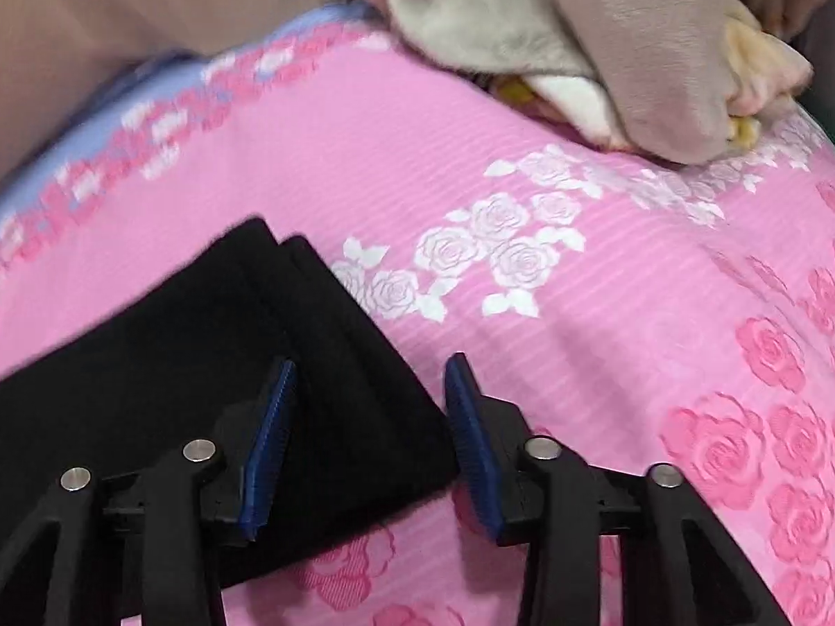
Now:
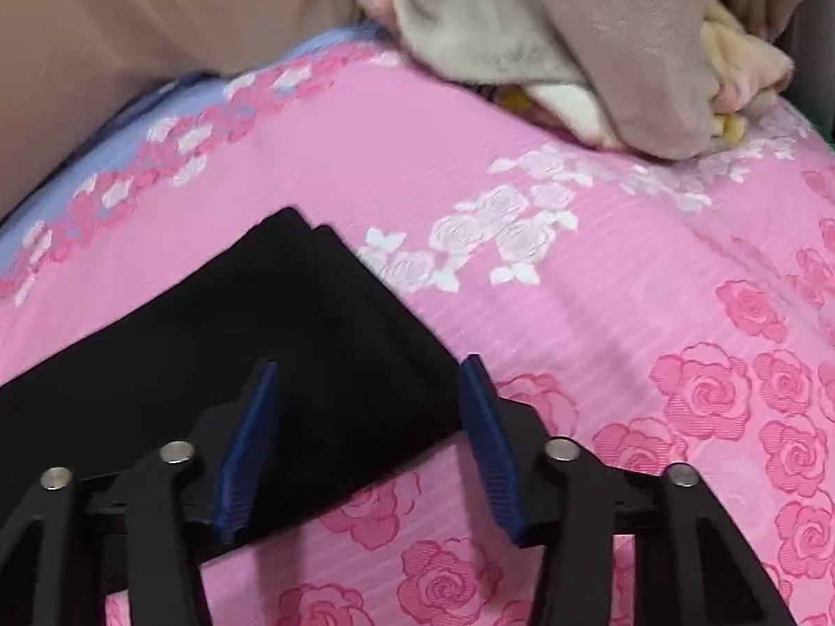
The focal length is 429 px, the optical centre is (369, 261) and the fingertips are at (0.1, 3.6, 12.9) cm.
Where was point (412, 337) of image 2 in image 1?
[391, 375]
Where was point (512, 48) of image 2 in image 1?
[512, 34]
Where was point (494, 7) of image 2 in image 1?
out of view
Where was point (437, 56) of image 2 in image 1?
[430, 40]
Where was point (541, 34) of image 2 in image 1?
[545, 20]
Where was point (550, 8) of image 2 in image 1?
out of view
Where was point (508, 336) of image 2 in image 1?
[501, 378]
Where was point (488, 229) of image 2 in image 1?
[482, 247]
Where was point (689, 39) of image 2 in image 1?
[711, 35]
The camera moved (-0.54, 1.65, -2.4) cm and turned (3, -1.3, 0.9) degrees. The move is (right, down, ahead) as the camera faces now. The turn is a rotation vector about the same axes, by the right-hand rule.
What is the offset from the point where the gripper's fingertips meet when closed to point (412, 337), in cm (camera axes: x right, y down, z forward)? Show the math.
Match in image 1: (391, 375)
Lens distortion: small
With the camera's turn undone = (391, 375) rotated by (-3, 1.3, -0.9) degrees = (403, 399)
Parallax in y = 399 − 337 = 62 px
Pixels from centre = 399 − 261 = 138 px
Depth = (focal length × move down − pixels from centre × move ahead) ÷ parallax = (429 × 1.65 − 138 × (-2.4)) ÷ 62 = (707.85 − (-331.2)) ÷ 62 = 1039.05 ÷ 62 = 16.8 cm
Right of the camera = (x − centre x) × depth ÷ focal length = (412 − 369) × 16.8 ÷ 429 = 1.7 cm
Down from the camera = (y − centre y) × depth ÷ focal length = (337 − 261) × 16.8 ÷ 429 = 3.0 cm
From the fingertips = (right, down, depth) − fingertips = (1.7, 3.0, 16.8) − (0.1, 3.6, 12.9) = (1.6, -0.6, 3.9) cm
If I closed now, would that point be between the fingertips? no
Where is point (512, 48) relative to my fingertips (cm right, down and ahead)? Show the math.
Match in image 1: (512, 34)
Lens distortion: too large to triangulate
Depth ≈ 26.4 cm
Right of the camera ≈ 10.1 cm
Down from the camera ≈ -15.1 cm
From the fingertips = (right, down, depth) − fingertips = (10.1, -15.1, 26.4) − (0.1, 3.6, 12.9) = (10.0, -18.7, 13.5) cm
If I closed now, would that point be between the fingertips? no
